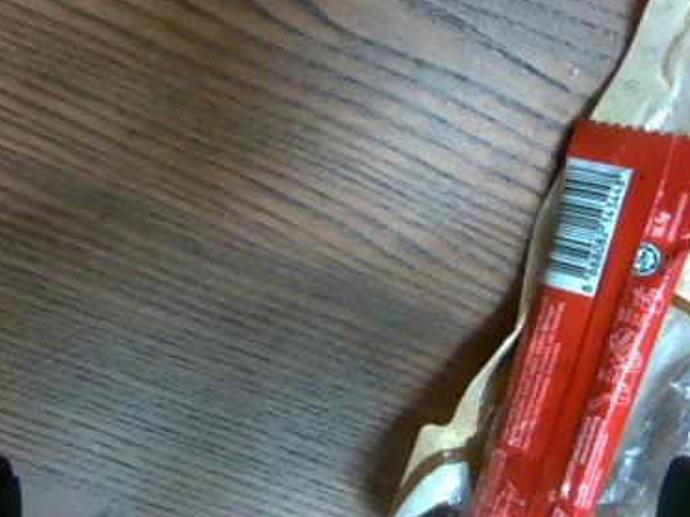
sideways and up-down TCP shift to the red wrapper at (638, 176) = Right: 7.5 cm, then up: 3.1 cm
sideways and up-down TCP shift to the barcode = Right: 6.6 cm, then up: 2.9 cm
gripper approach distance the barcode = 7.3 cm
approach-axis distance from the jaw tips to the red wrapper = 6.9 cm
